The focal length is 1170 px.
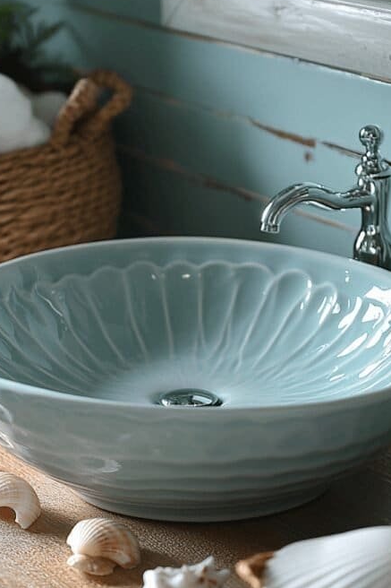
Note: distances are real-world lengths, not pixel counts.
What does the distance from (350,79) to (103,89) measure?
41 cm

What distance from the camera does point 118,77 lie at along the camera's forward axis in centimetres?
129

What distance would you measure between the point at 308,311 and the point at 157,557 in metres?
0.31

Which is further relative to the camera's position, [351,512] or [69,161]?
[69,161]

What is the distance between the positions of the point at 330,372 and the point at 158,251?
0.72ft

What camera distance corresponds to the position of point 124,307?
42.6 inches

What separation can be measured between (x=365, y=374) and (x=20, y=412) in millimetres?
306

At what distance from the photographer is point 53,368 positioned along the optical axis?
3.27ft

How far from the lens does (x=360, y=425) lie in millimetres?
785

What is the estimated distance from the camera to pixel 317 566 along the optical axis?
2.27 feet

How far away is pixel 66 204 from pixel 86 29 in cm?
32

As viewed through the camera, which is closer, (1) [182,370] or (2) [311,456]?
(2) [311,456]

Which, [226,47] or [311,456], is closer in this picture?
[311,456]

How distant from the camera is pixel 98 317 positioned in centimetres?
107

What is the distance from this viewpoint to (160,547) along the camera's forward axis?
85 centimetres

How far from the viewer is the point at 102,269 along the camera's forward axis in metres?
1.09

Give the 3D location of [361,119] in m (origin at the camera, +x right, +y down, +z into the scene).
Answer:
(0.16, -0.16, 1.11)

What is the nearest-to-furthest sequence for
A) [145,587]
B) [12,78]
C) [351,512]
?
[145,587], [351,512], [12,78]

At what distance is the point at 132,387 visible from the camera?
1000 mm

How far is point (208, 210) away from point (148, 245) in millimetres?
249

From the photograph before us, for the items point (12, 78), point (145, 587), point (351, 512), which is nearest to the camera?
point (145, 587)

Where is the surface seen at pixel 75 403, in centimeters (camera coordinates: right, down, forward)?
(-8, 7, 76)

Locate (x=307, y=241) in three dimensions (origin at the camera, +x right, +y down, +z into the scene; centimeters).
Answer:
(12, -5, 121)
